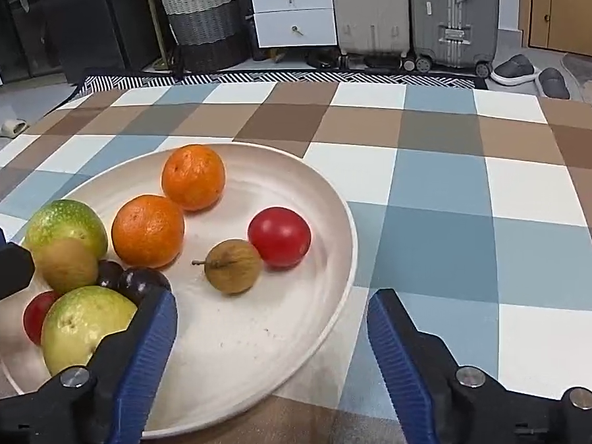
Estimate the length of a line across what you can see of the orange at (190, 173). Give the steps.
Actual size ≈ 4.1 cm
Edge pixels: (169, 158), (221, 195)
Apparent size = √((221 − 169)² + (195 − 158)²) = 64 px
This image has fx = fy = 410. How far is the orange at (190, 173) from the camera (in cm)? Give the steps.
Distance = focal length × actual size ÷ apparent size = 410 × 4.1 ÷ 64 = 26.3 cm
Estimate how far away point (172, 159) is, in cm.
25.6
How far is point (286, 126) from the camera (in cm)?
35.0
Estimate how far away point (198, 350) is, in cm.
18.1
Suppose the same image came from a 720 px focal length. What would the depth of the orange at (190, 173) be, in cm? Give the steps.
Distance = focal length × actual size ÷ apparent size = 720 × 4.1 ÷ 64 = 46.1 cm
